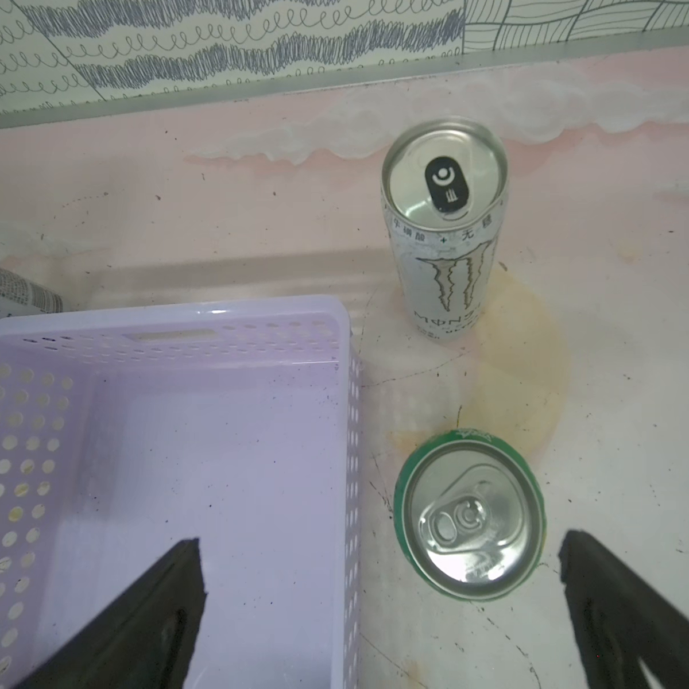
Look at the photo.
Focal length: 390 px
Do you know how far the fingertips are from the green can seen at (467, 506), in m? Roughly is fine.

I estimate 0.07 m.

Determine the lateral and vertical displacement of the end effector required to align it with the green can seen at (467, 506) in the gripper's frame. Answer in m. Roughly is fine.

Move 0.03 m to the right and 0.04 m down.

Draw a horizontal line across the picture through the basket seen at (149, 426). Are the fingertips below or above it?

In the picture, the fingertips are below the basket seen at (149, 426).

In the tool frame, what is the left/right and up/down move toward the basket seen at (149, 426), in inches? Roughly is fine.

To center the basket seen at (149, 426) on the tool axis, the gripper moves 7 in to the left and 4 in down.

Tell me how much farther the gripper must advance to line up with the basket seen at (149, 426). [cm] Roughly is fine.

18 cm more.

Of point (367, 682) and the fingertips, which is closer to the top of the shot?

The fingertips are nearer the top of the shot than point (367, 682).

